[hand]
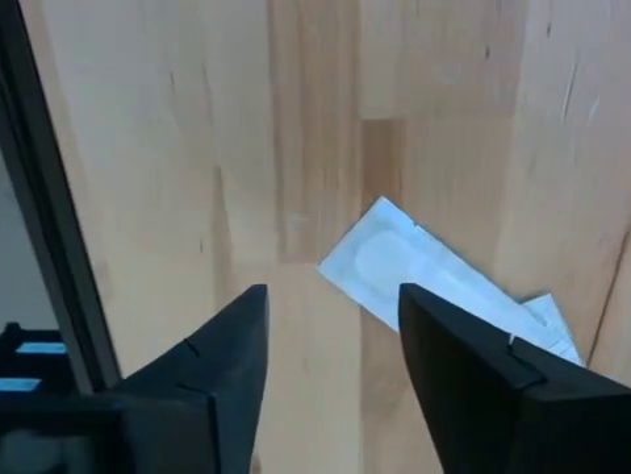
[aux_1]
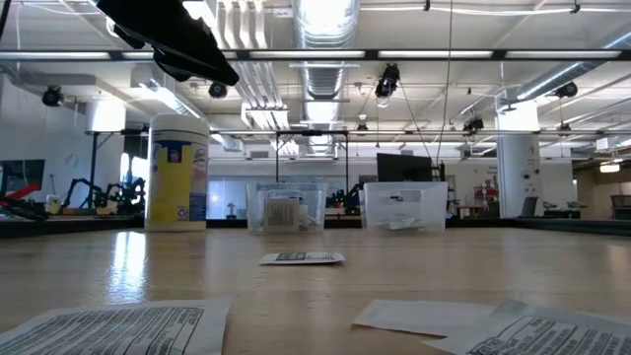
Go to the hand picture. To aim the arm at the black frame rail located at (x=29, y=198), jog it 10.3 cm left and 1.7 cm up.
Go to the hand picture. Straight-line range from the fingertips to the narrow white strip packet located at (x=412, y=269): 4.2 cm.
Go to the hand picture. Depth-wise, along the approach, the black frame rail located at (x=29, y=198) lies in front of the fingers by 4.2 cm.
